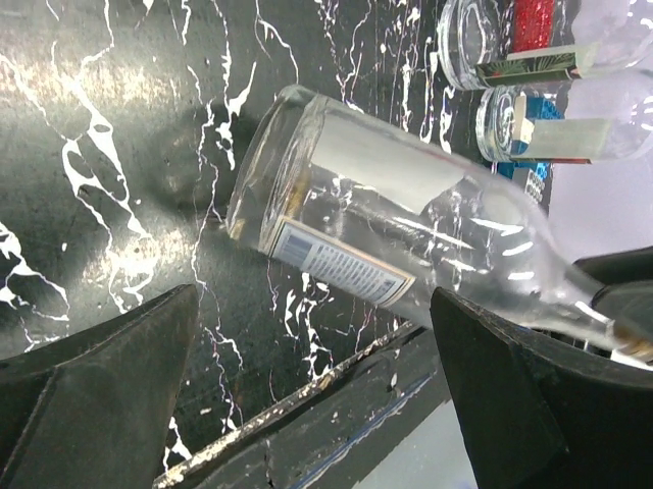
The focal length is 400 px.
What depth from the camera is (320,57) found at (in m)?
0.272

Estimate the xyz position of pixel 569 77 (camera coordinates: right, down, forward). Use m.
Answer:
(0.209, -0.142, 0.330)

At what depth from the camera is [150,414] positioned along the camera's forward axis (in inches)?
4.26

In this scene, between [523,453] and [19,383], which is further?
[523,453]

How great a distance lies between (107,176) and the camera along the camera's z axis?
189mm

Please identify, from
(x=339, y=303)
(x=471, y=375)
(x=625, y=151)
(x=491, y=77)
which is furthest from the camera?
(x=625, y=151)

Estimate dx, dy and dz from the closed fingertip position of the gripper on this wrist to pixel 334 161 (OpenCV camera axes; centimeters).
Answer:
(0.8, -5.4, 1.6)

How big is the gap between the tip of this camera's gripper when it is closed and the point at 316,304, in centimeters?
16.3

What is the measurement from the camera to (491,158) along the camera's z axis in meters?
0.475

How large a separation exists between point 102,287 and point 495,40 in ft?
1.386

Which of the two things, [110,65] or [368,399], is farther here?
[368,399]

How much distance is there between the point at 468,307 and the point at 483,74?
12.51 inches

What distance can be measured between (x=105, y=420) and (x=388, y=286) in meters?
0.125

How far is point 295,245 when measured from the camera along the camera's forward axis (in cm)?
17.5

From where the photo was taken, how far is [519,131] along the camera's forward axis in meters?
0.458

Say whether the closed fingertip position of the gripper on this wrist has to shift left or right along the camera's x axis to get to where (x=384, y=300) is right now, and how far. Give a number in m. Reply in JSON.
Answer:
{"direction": "right", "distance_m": 0.033}

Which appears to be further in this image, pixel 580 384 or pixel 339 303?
pixel 339 303

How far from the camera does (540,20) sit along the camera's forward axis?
0.446 metres

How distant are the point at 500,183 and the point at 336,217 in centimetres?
8.3

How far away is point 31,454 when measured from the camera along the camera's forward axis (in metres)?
0.065

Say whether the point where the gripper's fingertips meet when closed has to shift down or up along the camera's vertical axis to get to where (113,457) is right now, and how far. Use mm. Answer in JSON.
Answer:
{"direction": "down", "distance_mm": 29}

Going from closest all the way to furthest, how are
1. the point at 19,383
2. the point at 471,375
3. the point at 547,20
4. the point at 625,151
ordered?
1. the point at 19,383
2. the point at 471,375
3. the point at 625,151
4. the point at 547,20

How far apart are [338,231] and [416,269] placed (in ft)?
0.128

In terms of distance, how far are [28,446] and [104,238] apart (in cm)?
14.6

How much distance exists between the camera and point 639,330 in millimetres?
200

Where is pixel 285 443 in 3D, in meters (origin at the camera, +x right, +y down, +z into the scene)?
(-0.027, 0.156, 0.316)

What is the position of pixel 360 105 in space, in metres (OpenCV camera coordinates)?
(0.032, -0.110, 0.309)
